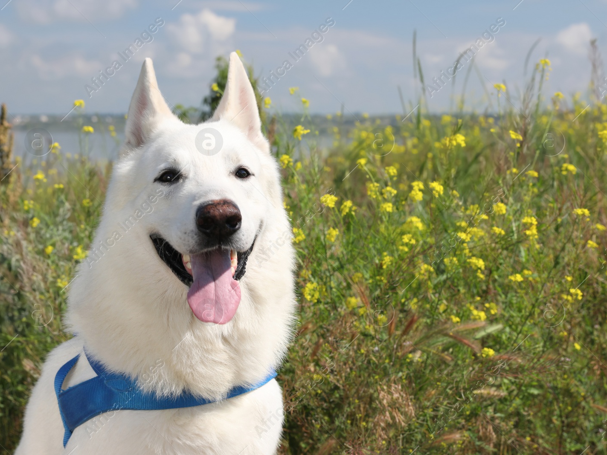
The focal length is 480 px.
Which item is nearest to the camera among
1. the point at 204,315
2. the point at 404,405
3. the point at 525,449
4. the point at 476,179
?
the point at 204,315

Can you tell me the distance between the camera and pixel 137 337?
2.08m

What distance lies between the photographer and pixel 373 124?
9.55 m

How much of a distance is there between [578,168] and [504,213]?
3086 mm

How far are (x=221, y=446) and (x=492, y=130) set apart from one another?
2629 millimetres

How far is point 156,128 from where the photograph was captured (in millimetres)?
2504

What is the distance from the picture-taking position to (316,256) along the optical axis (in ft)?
9.93

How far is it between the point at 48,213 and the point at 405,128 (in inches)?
229

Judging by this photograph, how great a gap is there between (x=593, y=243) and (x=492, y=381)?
138cm

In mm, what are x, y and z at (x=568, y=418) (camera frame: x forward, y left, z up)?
(3070, -1669, -1204)

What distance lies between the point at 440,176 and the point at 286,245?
1.72 m

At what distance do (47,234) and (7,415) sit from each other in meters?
1.35

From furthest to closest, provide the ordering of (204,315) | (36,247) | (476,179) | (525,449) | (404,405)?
(476,179), (36,247), (525,449), (404,405), (204,315)

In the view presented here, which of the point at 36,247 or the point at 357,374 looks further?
the point at 36,247

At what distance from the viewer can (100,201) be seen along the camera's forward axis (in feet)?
12.6

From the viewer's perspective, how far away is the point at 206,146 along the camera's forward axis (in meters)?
2.34

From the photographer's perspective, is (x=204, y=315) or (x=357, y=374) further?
(x=357, y=374)

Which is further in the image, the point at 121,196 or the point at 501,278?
the point at 501,278

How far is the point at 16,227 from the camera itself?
3.61 metres

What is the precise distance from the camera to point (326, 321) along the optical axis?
2.89m

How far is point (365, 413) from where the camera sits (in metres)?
2.68

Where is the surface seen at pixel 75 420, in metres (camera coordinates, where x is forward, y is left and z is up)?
(1.94, 0.92, -0.78)

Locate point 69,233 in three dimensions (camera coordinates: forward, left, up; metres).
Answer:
(4.11, 2.01, -0.05)
